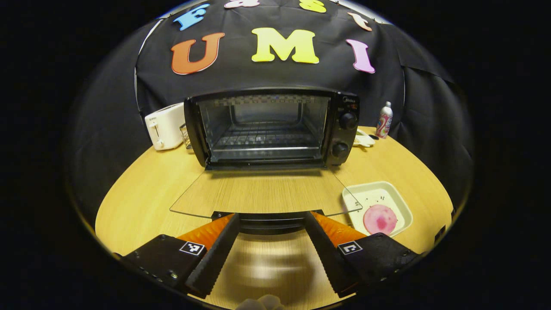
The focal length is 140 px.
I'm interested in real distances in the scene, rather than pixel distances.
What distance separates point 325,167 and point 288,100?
0.17 meters

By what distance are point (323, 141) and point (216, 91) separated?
0.766 feet

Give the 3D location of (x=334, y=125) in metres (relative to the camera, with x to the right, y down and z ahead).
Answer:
(0.114, -0.070, 0.238)

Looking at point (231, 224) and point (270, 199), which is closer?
point (231, 224)

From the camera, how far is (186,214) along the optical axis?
199mm

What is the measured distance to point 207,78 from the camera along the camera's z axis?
516 millimetres

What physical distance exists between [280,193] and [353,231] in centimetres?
17.3

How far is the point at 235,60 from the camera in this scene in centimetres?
49.0

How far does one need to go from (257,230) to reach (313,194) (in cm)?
14.1

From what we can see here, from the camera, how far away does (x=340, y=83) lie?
579 mm

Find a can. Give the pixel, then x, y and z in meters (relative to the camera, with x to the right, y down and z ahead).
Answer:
(384, 114), at (0.468, -0.211, 0.415)

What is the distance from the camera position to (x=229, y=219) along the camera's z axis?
0.13 metres

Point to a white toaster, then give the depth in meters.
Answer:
(163, 125), 0.339 meters

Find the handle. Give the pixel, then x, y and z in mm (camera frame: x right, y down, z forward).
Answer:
[269, 221], at (-6, 85, 145)

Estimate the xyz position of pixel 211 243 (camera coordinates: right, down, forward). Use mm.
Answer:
(-48, 74, 78)

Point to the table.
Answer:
(142, 202)

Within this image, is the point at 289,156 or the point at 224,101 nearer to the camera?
the point at 224,101

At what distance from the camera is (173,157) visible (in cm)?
36.4

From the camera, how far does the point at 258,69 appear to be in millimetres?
530

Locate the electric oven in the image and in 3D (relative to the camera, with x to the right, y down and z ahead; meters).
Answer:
[271,127], at (-0.009, -0.110, 0.420)

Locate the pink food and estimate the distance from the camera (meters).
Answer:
(379, 218), 0.175 meters

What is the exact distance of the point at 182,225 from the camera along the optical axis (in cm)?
17.7

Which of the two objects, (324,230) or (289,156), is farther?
(289,156)
